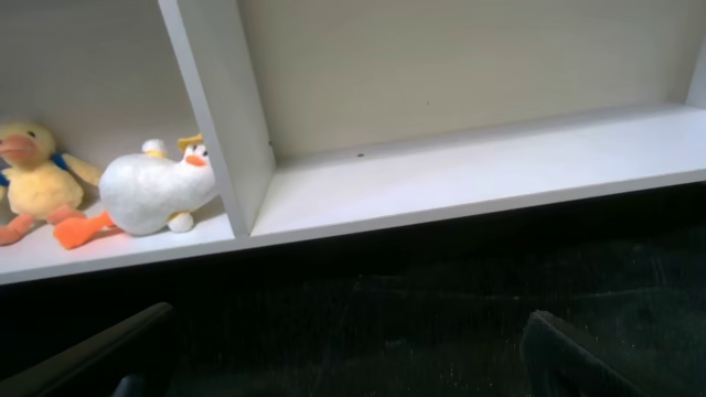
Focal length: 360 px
lens-to-yellow plush duck near column 42, row 189 distance (mm) ... 392
the yellow plush duck near column 42, row 189 offset from gripper (L/R) (mm) ... 343 left
camera-to-white plush duck near column 156, row 189 distance (mm) ... 335
the white plush duck near column 156, row 189 left/right of gripper ... left
